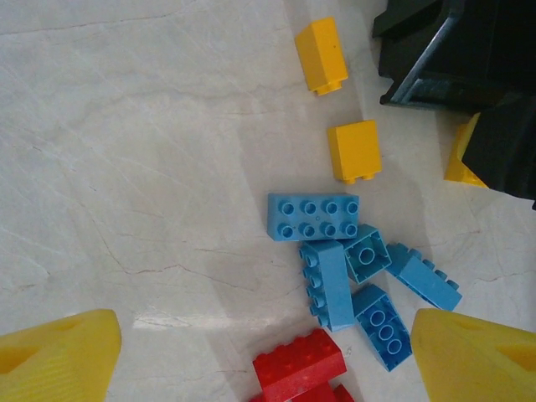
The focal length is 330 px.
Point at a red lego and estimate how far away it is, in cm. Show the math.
Pixel: (298, 366)
Edges: (260, 383), (338, 347)
Size in pixels = sqrt((338 - 260)^2 + (383 - 347)^2) = 86 px
Real size ≈ 6.2 cm
Depth = focal length * real size / size in pixels = 330 * 6.2 / 86 = 23.8 cm
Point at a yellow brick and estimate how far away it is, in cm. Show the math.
Pixel: (319, 48)
Edges: (312, 22), (331, 90)
Size in pixels = sqrt((331 - 312)^2 + (90 - 22)^2) = 71 px
Real size ≈ 4.2 cm
Depth = focal length * real size / size in pixels = 330 * 4.2 / 71 = 19.5 cm
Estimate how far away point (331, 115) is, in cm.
24.4
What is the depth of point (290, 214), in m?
0.22
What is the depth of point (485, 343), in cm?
6.8
